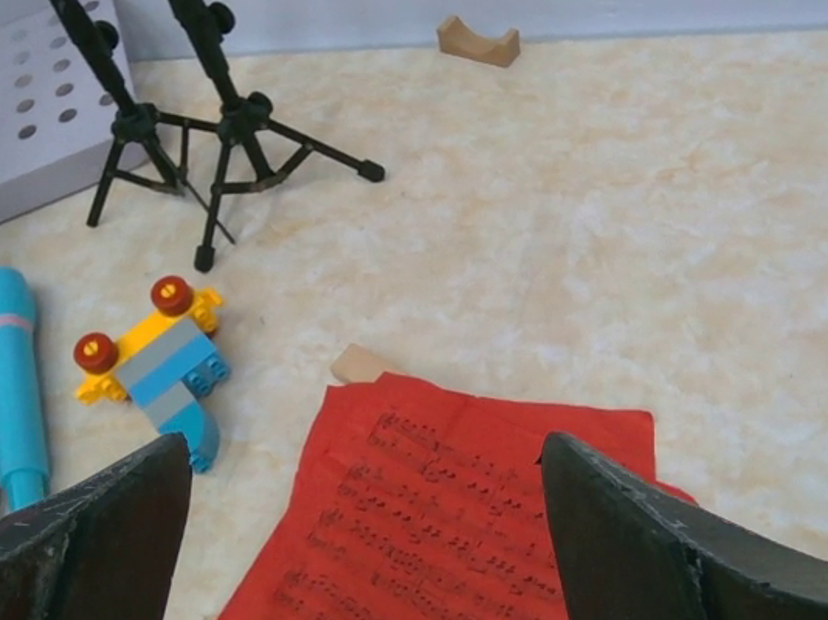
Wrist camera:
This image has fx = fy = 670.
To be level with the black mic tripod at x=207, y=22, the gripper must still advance 38.9cm.
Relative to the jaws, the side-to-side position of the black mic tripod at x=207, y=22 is 11.6cm left.
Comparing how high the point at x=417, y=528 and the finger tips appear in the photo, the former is lower.
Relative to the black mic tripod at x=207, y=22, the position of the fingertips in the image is lower.
